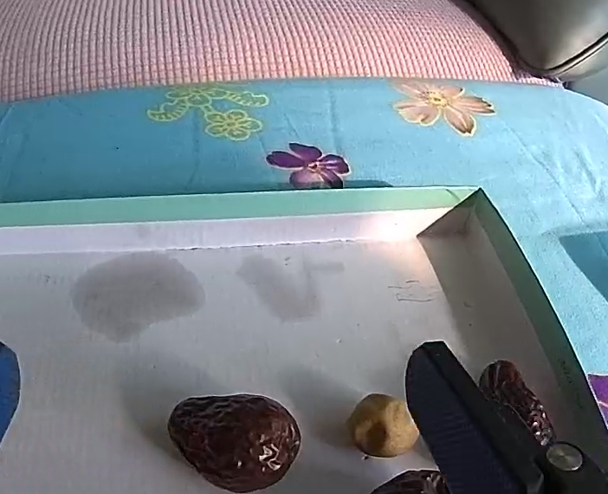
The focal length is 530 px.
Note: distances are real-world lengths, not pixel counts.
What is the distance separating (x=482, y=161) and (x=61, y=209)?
0.261m

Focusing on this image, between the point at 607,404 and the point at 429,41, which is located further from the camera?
the point at 429,41

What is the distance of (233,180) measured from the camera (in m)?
0.297

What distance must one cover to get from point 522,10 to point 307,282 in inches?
16.87

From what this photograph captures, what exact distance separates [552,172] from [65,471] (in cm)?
33.6

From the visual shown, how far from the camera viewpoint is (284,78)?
41.7 centimetres

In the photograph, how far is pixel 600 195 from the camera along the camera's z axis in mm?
325

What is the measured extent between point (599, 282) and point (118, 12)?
45.3 cm

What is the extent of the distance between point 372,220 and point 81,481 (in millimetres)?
182

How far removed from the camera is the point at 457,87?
41.1 cm

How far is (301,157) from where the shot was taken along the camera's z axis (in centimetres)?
32.0

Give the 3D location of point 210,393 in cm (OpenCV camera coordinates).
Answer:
(-3.6, 5.9, 20.5)

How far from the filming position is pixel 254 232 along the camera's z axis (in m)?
0.260

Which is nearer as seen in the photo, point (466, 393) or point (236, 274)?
point (466, 393)

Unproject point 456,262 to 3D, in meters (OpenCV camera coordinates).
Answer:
(0.080, 0.009, 0.271)

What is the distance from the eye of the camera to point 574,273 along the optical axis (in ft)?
0.882

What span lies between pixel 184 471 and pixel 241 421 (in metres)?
0.037

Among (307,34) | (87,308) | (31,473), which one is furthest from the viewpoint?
(307,34)

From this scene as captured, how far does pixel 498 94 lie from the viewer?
1.348ft

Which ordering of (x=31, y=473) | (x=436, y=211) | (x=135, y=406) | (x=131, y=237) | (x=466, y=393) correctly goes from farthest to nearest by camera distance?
(x=436, y=211) > (x=131, y=237) > (x=135, y=406) > (x=31, y=473) > (x=466, y=393)

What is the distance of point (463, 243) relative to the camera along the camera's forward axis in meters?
0.279

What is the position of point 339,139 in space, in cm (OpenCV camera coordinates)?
(2.3, -6.9, 33.7)

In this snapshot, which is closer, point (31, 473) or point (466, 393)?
point (466, 393)
